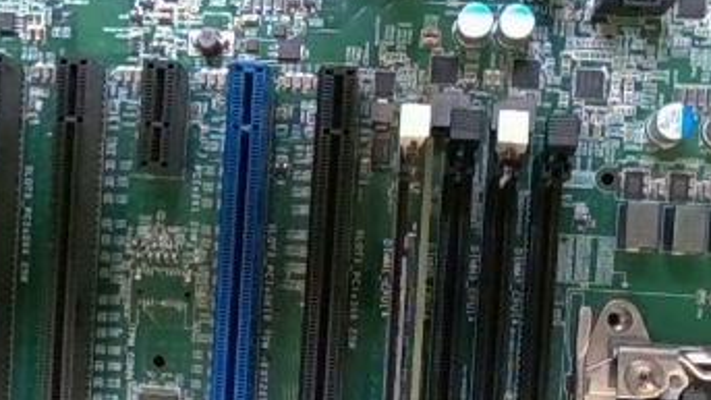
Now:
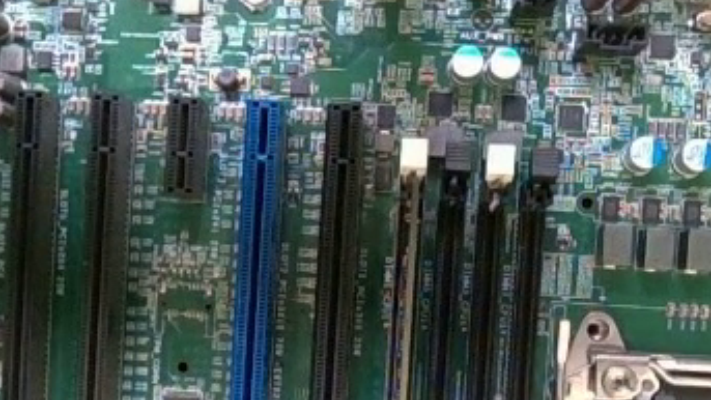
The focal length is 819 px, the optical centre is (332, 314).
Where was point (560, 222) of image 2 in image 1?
[578, 200]
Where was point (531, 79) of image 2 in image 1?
[545, 42]
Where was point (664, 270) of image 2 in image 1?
[693, 253]
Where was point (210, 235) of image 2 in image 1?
[189, 215]
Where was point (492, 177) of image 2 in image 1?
[503, 147]
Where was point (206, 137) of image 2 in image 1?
[185, 107]
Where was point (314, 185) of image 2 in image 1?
[304, 160]
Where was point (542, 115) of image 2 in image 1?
[557, 81]
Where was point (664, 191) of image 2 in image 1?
[693, 166]
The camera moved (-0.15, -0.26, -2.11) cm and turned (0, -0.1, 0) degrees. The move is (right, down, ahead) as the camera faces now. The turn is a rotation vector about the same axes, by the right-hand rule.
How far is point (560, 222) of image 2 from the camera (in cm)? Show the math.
Match in image 1: (578, 200)
Lens distortion: small
With the camera's turn undone = (578, 200) rotated by (0, 0.1, 0) degrees = (580, 200)
Parallax in y = 200 - 222 = -22 px
Pixels from centre = 200 - 314 = -114 px
Depth = (focal length × move down - pixels from centre × move ahead) / parallax = (819 × (-0.26) - (-114) × (-2.11)) / (-22) = (-212.94 - 240.54) / (-22) = -453.48 / (-22) = 20.6 cm
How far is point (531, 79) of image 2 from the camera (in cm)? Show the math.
Match in image 1: (545, 42)
Lens distortion: small
With the camera's turn undone = (545, 42) rotated by (0, 0.1, 0) degrees = (547, 42)
Parallax in y = 42 - 79 = -37 px
Pixels from centre = 42 - 314 = -272 px
Depth = (focal length × move down - pixels from centre × move ahead) / parallax = (819 × (-0.26) - (-272) × (-2.11)) / (-37) = (-212.94 - 573.92) / (-37) = -786.86 / (-37) = 21.3 cm
